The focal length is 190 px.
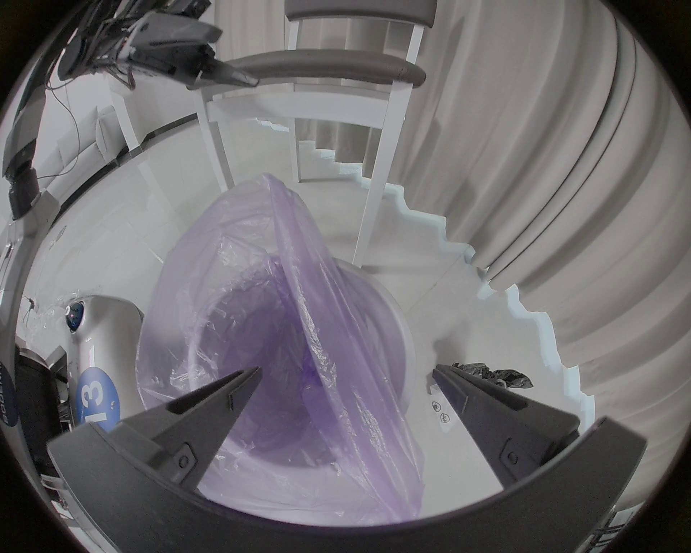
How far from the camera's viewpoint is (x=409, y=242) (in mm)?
595

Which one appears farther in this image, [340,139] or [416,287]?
[340,139]

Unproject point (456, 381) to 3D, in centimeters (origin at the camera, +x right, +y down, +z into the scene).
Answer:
(5.0, 4.7, 7.0)

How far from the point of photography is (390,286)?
0.495 metres

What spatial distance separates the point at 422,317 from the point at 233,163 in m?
1.123

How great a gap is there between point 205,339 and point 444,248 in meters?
0.680

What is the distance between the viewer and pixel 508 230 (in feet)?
1.297

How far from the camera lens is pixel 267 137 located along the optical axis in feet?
3.395

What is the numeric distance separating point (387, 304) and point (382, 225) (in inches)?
19.01

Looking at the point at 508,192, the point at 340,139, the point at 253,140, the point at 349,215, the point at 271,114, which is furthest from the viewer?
the point at 253,140

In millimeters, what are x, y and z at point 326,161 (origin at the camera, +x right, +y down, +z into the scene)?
(-96, -587, 852)

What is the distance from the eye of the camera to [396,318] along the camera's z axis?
19.0cm

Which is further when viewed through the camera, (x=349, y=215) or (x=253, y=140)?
(x=253, y=140)

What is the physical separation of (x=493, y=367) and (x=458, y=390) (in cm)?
51.0

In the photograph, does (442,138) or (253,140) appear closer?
(442,138)

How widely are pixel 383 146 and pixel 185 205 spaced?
0.820 metres

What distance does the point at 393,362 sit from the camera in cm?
17.7

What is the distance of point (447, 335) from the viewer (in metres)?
0.432

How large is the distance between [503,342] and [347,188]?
0.782 metres

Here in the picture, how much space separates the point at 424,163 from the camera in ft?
1.670

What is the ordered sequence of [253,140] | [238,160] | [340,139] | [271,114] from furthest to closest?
[253,140] > [238,160] > [340,139] > [271,114]

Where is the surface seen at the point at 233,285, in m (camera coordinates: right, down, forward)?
(-0.128, 0.009, 0.194)

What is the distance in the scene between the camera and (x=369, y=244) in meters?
0.570
